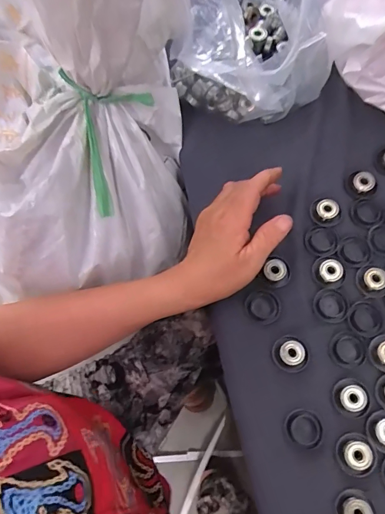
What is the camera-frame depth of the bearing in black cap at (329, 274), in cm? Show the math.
Edge pixels: (313, 272), (345, 272)
Real size parallel to the image plane: about 3.1 cm
Apparent size = 345 - 313 = 32 px
Focal length: about 380 px
Distance from the camera = focal length * real size / apparent size = 380 * 3.1 / 32 = 36.8 cm
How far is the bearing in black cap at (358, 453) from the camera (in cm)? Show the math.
Edge pixels: (356, 435), (356, 475)
Real size parallel to the image plane: about 3.4 cm
Apparent size = 475 - 435 = 40 px
Distance from the camera = focal length * real size / apparent size = 380 * 3.4 / 40 = 32.3 cm
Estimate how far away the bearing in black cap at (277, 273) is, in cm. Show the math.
Edge pixels: (276, 257), (276, 286)
Real size parallel to the image plane: about 2.9 cm
Apparent size = 286 - 257 = 29 px
Distance from the camera = focal length * real size / apparent size = 380 * 2.9 / 29 = 38.0 cm
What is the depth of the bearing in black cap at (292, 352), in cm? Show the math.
Edge pixels: (272, 354), (308, 354)
Real size parallel to the image plane: about 3.3 cm
Apparent size = 308 - 272 = 36 px
Distance from the camera = focal length * real size / apparent size = 380 * 3.3 / 36 = 34.8 cm
